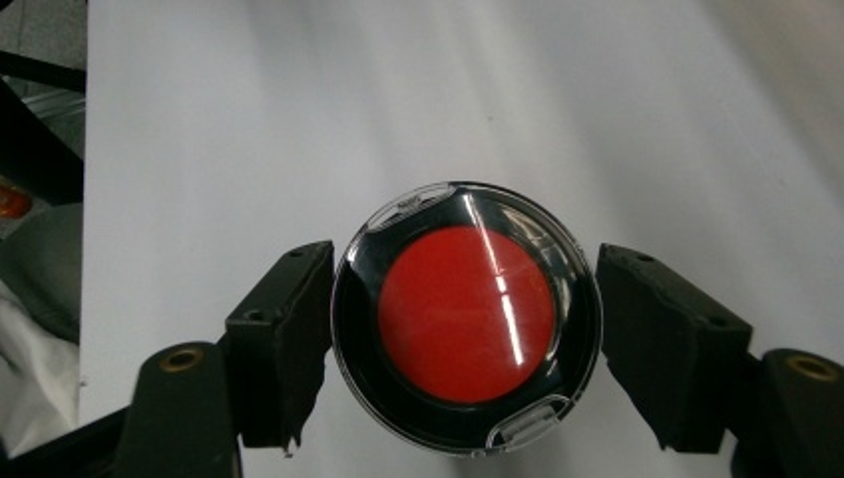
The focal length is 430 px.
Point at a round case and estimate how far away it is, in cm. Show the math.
Position in the image: (464, 317)
Endpoints: (333, 319), (600, 319)
Apparent span = 600 − 333 = 267 px
Actual span ≈ 5.2 cm
Depth = focal length × actual span / apparent span = 430 × 5.2 / 267 = 8.4 cm
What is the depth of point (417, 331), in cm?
8.4
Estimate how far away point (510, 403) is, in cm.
8.2
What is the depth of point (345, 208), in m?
0.167
